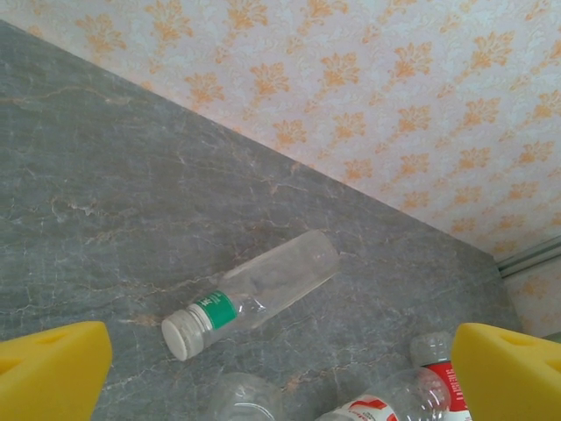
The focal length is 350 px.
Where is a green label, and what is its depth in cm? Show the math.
Pixel: (215, 304)
Edges: (207, 294), (228, 322)
Size in pixels = sqrt((228 - 207)^2 + (322 - 294)^2) = 35 px
Physical size ≈ 3.1 cm
Depth = focal length * physical size / size in pixels = 350 * 3.1 / 35 = 31.0 cm
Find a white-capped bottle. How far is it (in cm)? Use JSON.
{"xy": [261, 287], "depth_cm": 33.6}
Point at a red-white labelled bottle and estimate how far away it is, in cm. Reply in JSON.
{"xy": [431, 350], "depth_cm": 44.4}
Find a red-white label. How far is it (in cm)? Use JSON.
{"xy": [369, 408], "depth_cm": 32.9}
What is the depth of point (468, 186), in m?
0.620
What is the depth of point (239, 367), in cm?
34.0
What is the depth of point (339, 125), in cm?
52.8
